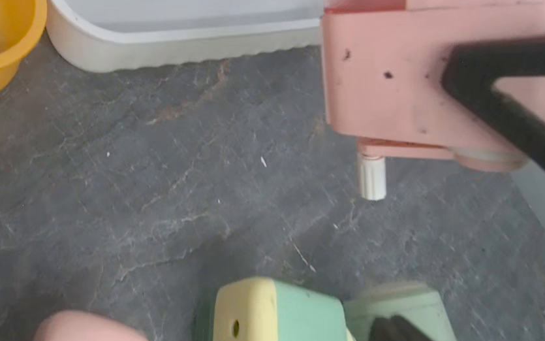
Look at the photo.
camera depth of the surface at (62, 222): 286 mm
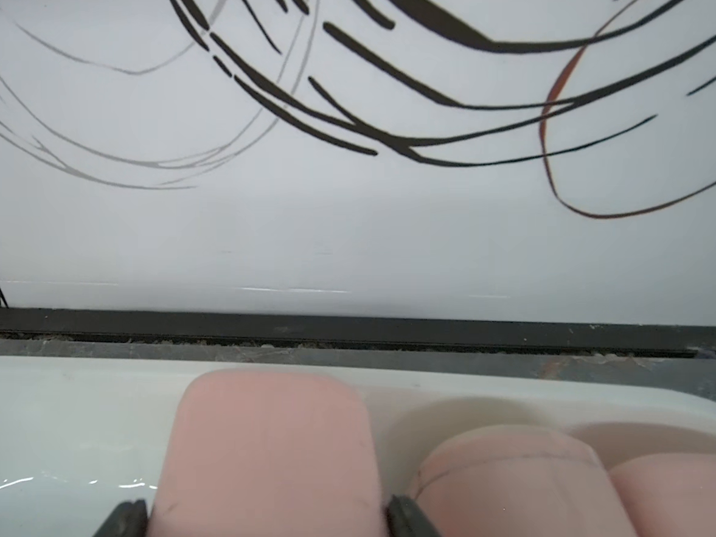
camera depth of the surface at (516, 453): 128 mm
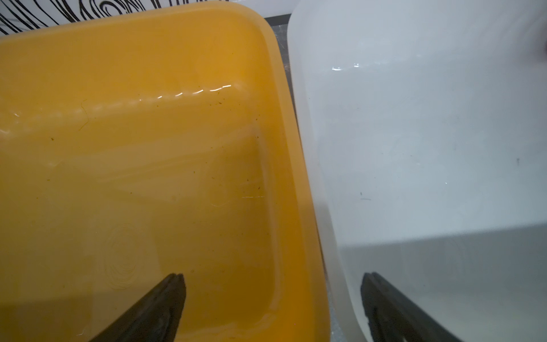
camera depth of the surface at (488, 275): 148 mm
